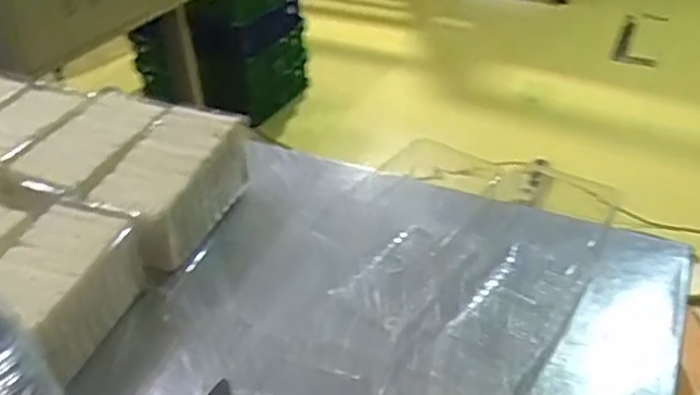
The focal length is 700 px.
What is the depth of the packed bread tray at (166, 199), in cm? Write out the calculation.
Edges: (246, 129), (140, 245)
Physical size ≈ 18.6 cm
Apparent size = √((246 - 140)² + (245 - 129)²) = 157 px
Depth = focal length · physical size / apparent size = 700 · 18.6 / 157 = 82.9 cm
